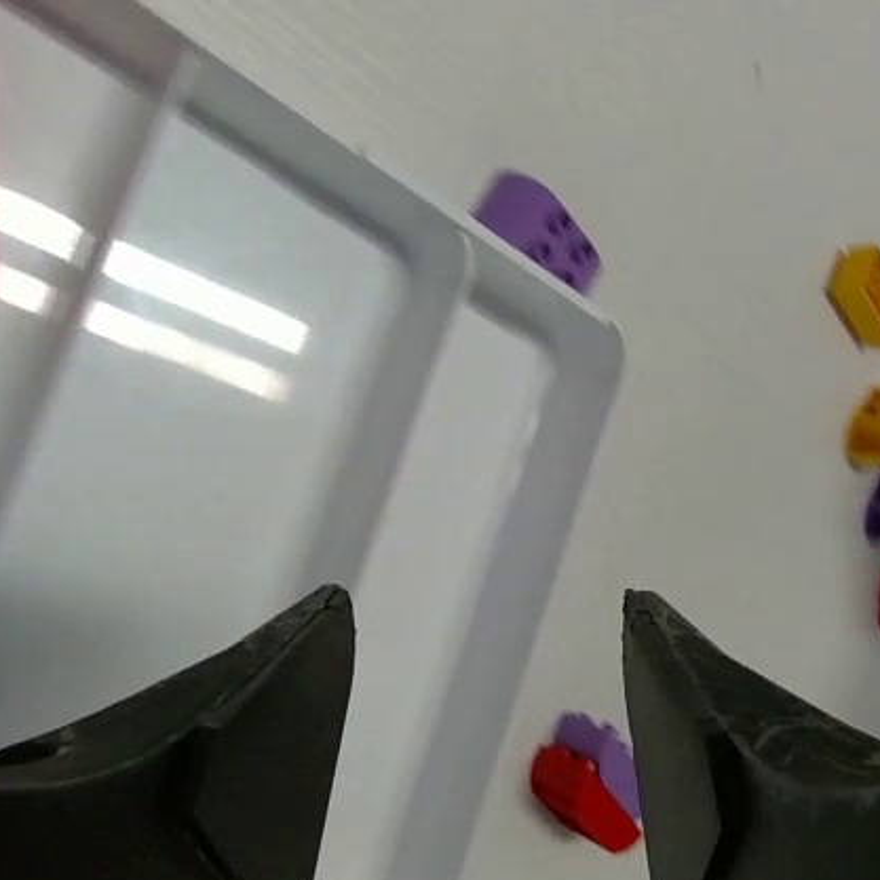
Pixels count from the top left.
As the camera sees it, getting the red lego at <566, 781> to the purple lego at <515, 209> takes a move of 1 in left, 9 in up and 2 in back.
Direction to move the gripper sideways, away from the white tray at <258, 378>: right.
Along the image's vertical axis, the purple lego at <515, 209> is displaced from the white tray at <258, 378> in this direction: up.
